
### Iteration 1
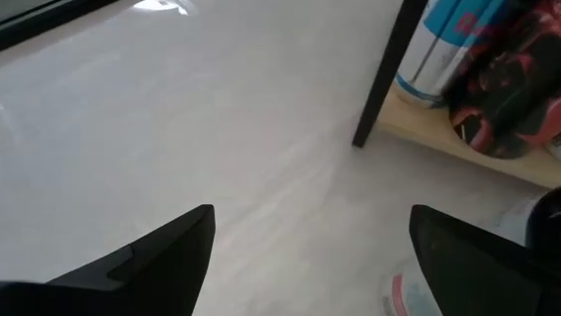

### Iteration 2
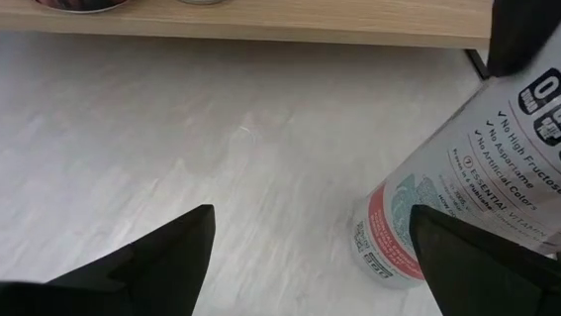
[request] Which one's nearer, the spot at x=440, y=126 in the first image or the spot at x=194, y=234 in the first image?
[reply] spot at x=194, y=234 in the first image

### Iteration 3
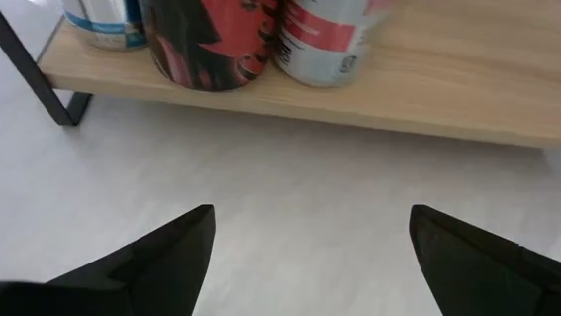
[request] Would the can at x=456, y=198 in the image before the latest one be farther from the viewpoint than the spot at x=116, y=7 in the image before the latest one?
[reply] no
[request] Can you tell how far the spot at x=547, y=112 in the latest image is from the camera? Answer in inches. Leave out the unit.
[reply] 8.6
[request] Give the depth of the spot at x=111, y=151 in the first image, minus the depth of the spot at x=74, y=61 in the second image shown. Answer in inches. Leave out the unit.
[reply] 2.7
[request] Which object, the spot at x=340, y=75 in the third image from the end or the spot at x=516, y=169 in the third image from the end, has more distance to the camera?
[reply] spot at x=340, y=75 in the third image from the end
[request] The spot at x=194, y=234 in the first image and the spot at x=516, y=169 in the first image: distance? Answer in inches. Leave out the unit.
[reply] 9.6
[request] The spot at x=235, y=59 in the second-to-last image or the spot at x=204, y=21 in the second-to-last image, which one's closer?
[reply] spot at x=204, y=21 in the second-to-last image
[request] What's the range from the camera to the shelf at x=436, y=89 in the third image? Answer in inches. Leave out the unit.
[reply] 8.3
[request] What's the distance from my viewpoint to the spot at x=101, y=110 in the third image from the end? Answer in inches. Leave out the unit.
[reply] 11.9
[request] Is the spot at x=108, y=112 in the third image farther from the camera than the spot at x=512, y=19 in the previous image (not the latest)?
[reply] yes
